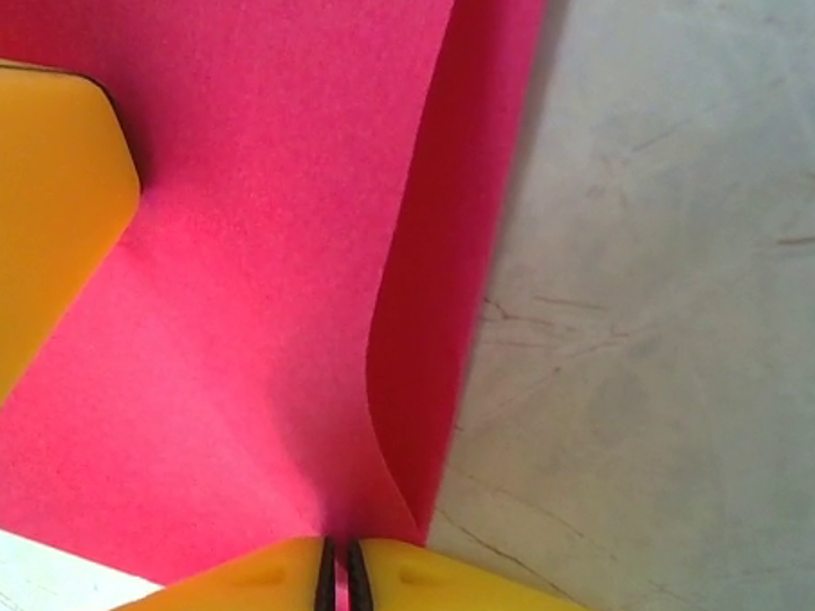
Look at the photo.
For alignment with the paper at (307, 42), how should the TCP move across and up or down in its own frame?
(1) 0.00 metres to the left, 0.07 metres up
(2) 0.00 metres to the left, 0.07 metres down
1
